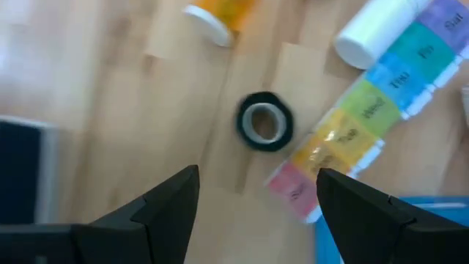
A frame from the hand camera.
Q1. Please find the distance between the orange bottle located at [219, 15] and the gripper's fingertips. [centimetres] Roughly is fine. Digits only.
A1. 17

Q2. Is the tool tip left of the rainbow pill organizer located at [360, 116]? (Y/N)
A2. Y.

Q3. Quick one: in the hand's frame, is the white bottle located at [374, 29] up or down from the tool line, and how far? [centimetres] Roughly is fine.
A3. up 7

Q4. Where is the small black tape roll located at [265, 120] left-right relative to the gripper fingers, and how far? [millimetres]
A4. right 20

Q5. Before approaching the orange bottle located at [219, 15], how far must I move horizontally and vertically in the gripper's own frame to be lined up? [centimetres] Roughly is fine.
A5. left 3 and up 8

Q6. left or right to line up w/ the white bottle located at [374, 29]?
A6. right

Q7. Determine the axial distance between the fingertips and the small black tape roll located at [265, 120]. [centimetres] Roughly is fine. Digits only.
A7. 14

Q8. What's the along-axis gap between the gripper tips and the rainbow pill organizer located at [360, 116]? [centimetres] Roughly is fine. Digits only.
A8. 12

